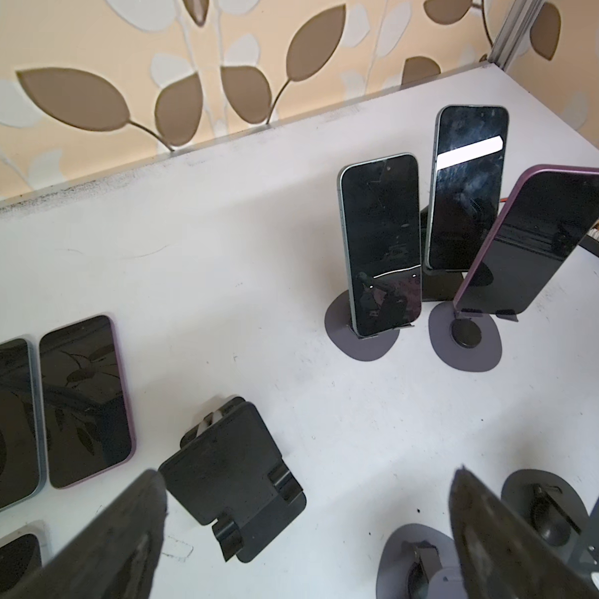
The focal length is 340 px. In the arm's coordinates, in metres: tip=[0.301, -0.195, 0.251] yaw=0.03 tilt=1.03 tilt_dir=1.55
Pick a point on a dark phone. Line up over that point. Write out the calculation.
Dark phone: at (380, 243)
Where the gripper would land: (288, 509)
Offset right in the picture: about 0.073 m
Offset up in the picture: about 0.183 m
Picture right, in the arm's axes = (cos(yaw), sin(yaw)) = (cos(0.03), sin(0.03)) = (1.000, 0.030)
Picture up, in the arm's axes = (-sin(yaw), cos(yaw)) = (-0.030, 1.000)
Move = offset right * picture right + offset up * picture up = 0.073 * (1.000, 0.030) + 0.183 * (-0.030, 1.000) = (0.068, 0.185) m
Goal = tip + move = (0.301, -0.195) + (0.068, 0.185) = (0.369, -0.010) m
Length of the move = sqrt(0.068^2 + 0.185^2) = 0.197 m
Lined up before moving (within 0.02 m)? 0.197 >= 0.02, so no
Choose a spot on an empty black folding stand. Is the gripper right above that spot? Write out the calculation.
Empty black folding stand: at (233, 482)
Where the gripper would land: (288, 509)
Offset right in the picture: about -0.040 m
Offset up in the picture: about 0.014 m
Picture right, in the arm's axes = (cos(yaw), sin(yaw)) = (cos(0.03), sin(0.03)) = (1.000, 0.030)
Picture up, in the arm's axes = (-sin(yaw), cos(yaw)) = (-0.030, 1.000)
Move = offset right * picture right + offset up * picture up = -0.040 * (1.000, 0.030) + 0.014 * (-0.030, 1.000) = (-0.040, 0.013) m
Goal = tip + move = (0.301, -0.195) + (-0.040, 0.013) = (0.261, -0.182) m
Length of the move = sqrt((-0.040)^2 + 0.013^2) = 0.042 m
Lined up (within 0.02 m)? 0.042 >= 0.02, so no
